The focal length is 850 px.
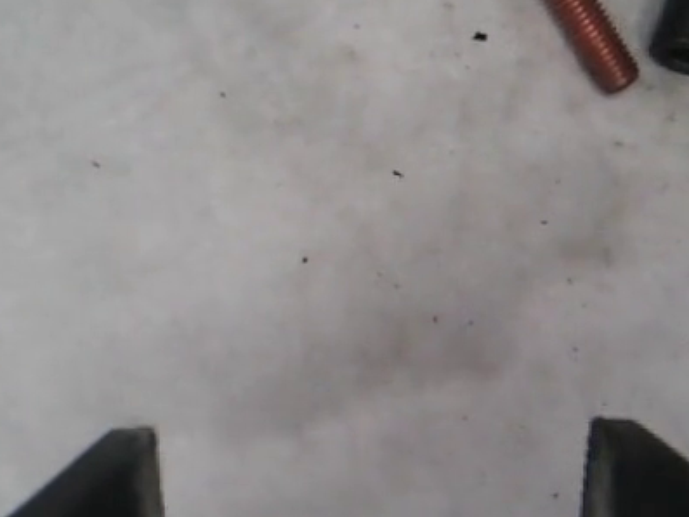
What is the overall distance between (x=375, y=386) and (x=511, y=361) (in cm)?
3.0

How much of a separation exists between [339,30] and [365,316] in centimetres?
5.9

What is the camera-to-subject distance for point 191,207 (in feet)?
0.555

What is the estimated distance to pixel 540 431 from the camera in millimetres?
182

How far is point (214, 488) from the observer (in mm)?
171

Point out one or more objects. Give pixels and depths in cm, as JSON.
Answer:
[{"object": "cloth", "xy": [330, 212], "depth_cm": 17.4}]

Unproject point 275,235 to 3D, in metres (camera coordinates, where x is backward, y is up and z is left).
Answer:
(-0.172, 0.005, 0.014)

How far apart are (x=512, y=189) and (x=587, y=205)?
0.017 meters

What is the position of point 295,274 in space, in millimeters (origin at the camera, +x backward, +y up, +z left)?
(-173, -3, 10)

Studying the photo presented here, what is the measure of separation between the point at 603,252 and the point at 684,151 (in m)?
0.029

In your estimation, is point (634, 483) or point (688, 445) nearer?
point (634, 483)

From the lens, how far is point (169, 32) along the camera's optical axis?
0.168 m

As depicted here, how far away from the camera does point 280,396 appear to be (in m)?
0.173

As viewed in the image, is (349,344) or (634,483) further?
(349,344)

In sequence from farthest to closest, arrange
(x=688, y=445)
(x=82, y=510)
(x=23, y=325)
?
(x=688, y=445), (x=23, y=325), (x=82, y=510)

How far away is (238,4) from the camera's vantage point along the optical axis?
0.170 meters

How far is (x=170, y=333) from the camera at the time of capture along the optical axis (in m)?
0.169

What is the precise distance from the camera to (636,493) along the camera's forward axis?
9.8cm
